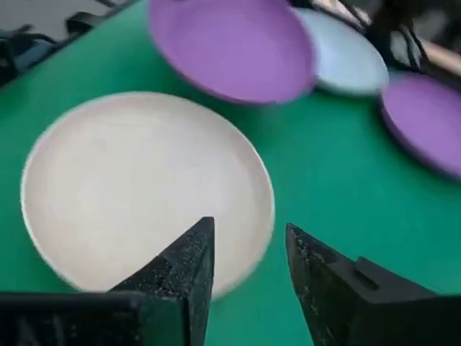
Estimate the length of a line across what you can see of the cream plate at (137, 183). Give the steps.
True size ≈ 19.7 cm
Edge pixels: (20, 185), (273, 200)
Size in the image = √((273 - 20)² + (200 - 185)²) = 253 px
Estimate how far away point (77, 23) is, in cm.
41.5
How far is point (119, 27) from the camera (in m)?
0.42
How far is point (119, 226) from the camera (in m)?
0.25
